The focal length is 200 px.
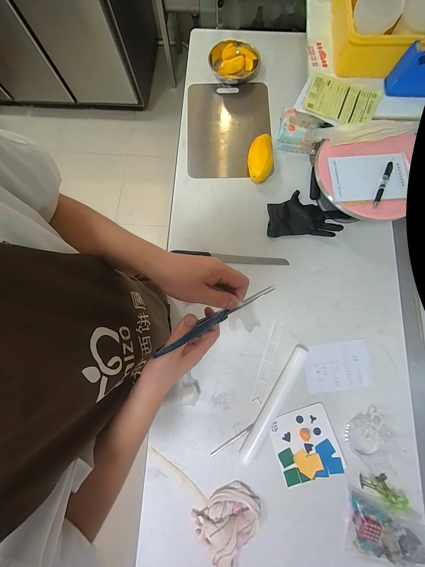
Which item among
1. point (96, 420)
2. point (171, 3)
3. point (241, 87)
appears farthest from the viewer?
point (171, 3)

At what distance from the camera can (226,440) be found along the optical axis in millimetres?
560

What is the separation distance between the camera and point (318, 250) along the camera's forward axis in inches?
25.52

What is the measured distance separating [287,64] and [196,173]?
2.051 ft

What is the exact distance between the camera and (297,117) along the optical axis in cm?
65.6

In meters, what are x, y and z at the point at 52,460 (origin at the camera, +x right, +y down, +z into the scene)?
(-0.148, 0.164, 0.189)

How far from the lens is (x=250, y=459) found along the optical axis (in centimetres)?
54.7

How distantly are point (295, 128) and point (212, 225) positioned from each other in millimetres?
404

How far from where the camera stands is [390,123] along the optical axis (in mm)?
530

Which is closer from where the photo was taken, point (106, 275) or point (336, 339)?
point (106, 275)

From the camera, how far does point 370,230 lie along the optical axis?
655mm

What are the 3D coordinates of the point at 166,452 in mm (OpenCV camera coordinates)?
(-126, 460, 556)

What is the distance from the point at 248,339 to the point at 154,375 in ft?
1.256

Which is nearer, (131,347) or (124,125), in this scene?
(131,347)

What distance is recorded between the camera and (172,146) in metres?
1.718

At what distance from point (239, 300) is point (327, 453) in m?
0.576

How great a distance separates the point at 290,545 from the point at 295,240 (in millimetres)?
811

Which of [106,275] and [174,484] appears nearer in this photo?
[106,275]

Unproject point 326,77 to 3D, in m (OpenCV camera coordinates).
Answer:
(0.317, -0.573, 0.568)

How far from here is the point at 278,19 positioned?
1.566 m

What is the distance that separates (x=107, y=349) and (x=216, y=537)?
23.19 inches

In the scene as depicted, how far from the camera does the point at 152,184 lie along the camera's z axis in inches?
67.25

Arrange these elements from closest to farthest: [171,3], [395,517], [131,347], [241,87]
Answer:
[131,347] < [395,517] < [241,87] < [171,3]
